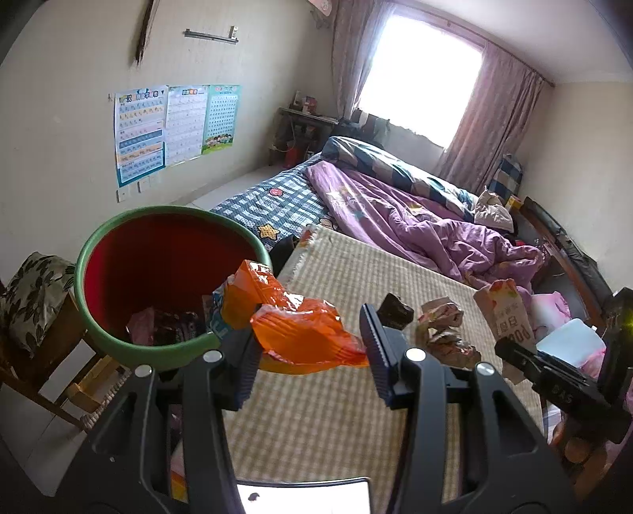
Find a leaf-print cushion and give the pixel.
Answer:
(32,301)

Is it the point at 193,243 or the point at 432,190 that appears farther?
the point at 432,190

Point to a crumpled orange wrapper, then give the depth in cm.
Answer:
(295, 326), 9.3 cm

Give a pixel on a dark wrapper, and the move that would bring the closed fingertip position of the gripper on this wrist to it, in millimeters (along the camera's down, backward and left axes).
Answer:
(396,312), offset (50, -172, -107)

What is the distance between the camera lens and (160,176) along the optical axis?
1.376 m

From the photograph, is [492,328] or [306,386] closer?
[492,328]

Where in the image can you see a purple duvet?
(415, 222)

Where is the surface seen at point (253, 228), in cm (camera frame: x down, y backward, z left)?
(-8.1, -94.1, 24.5)

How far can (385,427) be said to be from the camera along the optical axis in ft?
0.662

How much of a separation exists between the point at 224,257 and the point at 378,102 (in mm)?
2814

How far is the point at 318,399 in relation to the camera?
0.710 ft

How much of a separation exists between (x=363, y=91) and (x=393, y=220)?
2055 mm

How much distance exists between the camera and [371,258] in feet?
1.429

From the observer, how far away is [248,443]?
0.533 ft

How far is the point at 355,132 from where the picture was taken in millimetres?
2393

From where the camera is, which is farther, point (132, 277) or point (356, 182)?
point (356, 182)

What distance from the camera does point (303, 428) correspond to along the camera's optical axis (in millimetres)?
188

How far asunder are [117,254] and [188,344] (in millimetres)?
206

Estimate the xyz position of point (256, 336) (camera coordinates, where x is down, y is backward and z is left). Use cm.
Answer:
(3.4, -9.0, 2.3)

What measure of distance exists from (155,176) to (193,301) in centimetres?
142.6

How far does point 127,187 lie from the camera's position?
113.8cm
